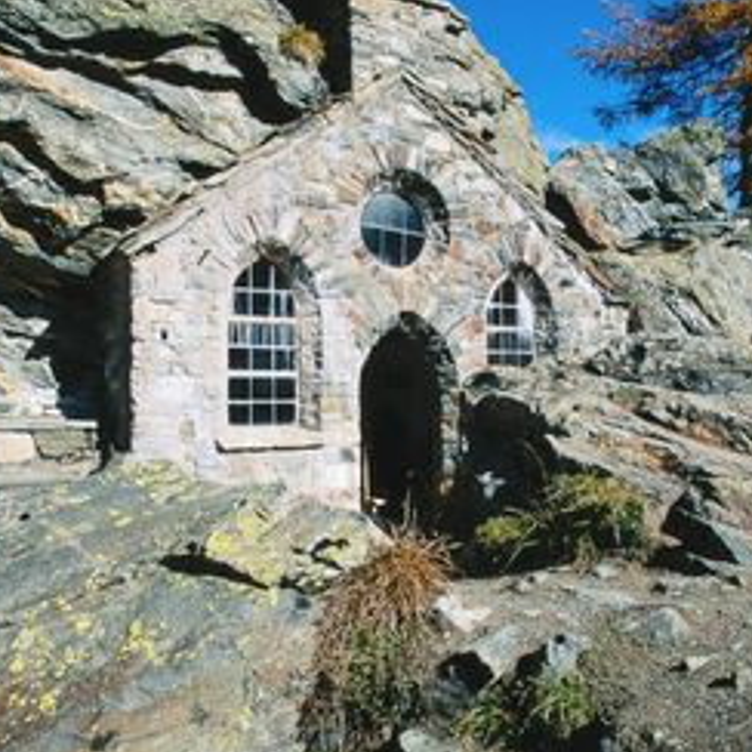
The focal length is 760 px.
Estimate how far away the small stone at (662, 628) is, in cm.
480.9
